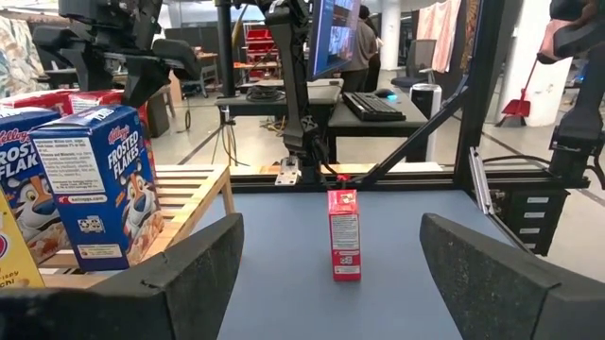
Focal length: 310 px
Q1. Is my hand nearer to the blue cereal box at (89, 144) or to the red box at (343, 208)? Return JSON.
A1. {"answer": "blue cereal box"}

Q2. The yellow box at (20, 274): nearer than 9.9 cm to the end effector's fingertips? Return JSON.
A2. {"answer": false}

